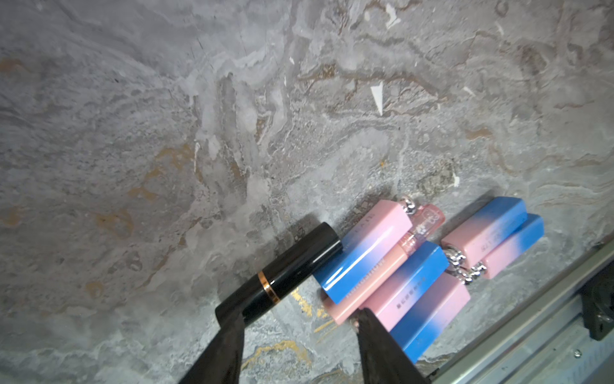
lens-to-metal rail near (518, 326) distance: 22 centimetres
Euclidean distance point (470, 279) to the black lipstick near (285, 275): 15 centimetres
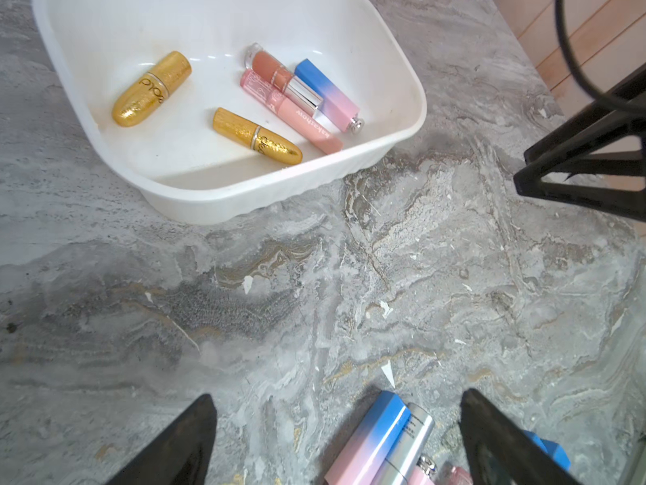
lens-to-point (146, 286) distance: 18 centimetres
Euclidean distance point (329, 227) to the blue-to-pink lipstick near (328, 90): 12 centimetres
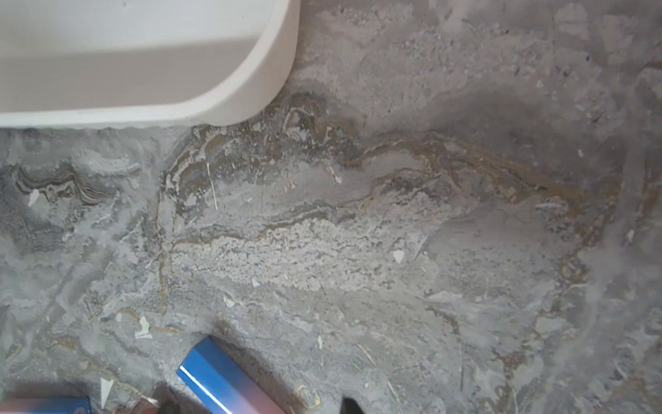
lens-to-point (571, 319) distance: 18 centimetres
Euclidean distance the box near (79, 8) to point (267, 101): 15 centimetres
